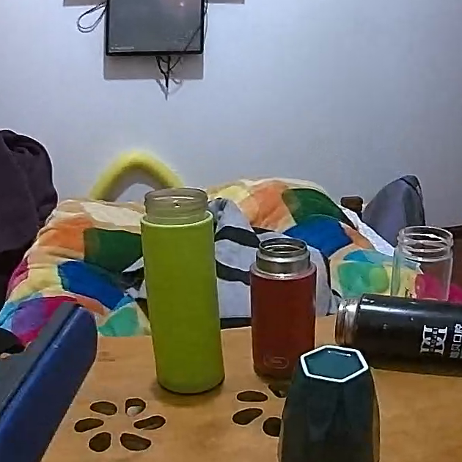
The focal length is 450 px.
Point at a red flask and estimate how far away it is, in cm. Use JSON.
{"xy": [281, 306], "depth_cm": 38.6}
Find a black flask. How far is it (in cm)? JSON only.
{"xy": [405, 336], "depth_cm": 40.4}
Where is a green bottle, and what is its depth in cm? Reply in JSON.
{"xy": [180, 290], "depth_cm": 35.6}
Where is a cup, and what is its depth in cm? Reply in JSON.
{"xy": [329, 427], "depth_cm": 25.3}
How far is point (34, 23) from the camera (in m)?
1.588
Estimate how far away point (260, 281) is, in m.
0.387
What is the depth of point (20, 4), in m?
1.547
